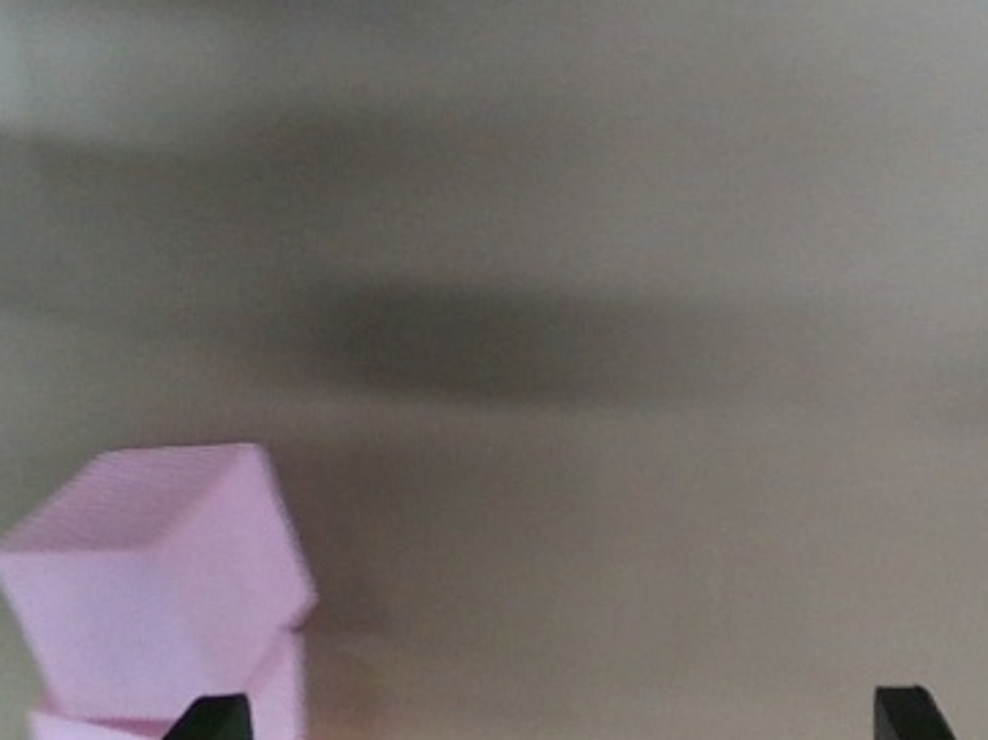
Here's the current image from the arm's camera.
**How far is the small pink matte foam cube at (156,575) from the end effector fingertips in mm? A rough figure will do.**
173 mm

